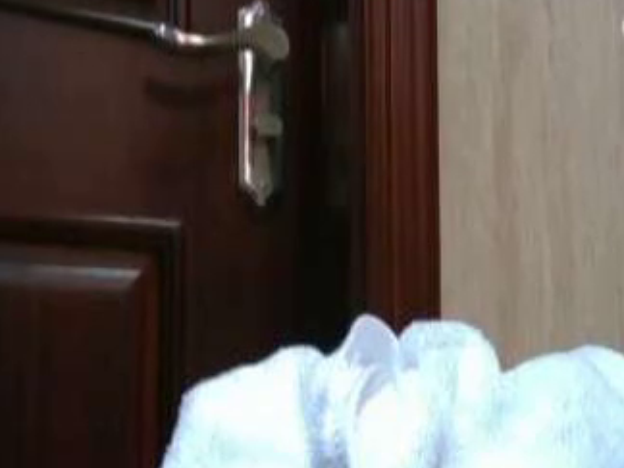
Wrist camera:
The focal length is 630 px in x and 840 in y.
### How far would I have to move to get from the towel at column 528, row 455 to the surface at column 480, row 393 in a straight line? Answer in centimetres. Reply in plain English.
The straight-line distance between the towel at column 528, row 455 and the surface at column 480, row 393 is 2.5 centimetres.

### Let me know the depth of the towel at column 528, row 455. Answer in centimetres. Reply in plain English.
The towel at column 528, row 455 lies at roughly 21.8 centimetres from the camera.

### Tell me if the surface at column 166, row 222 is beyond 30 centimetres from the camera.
yes

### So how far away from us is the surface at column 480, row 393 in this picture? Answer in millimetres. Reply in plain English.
Looking through the camera, the surface at column 480, row 393 is about 234 millimetres away.

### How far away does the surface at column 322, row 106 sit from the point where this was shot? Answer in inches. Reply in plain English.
The surface at column 322, row 106 is at a depth of 23.9 inches.

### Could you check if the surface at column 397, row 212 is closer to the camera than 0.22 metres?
no

